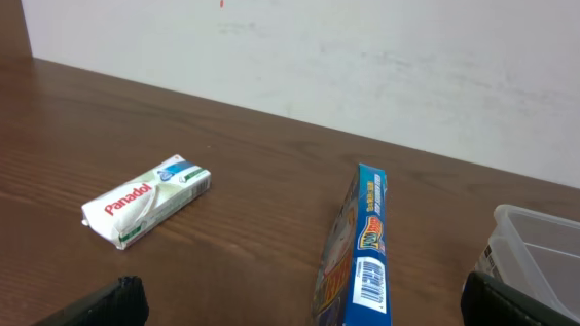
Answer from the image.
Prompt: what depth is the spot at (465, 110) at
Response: 22.6 in

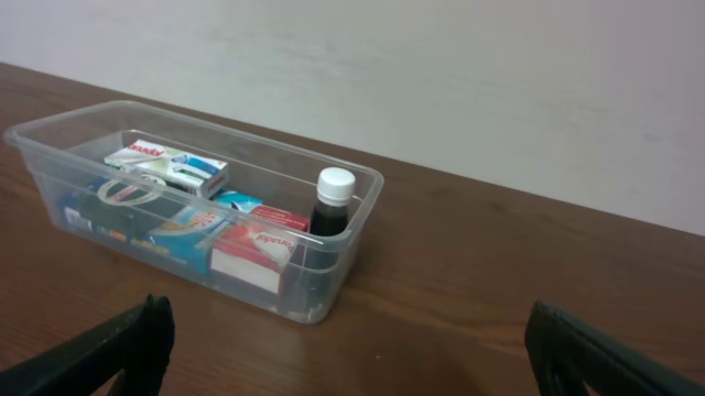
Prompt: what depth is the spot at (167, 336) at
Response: 3.7 in

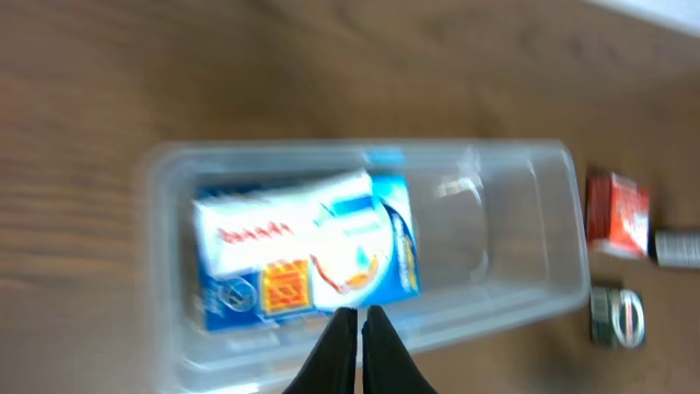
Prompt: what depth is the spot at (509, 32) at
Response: 16.8 in

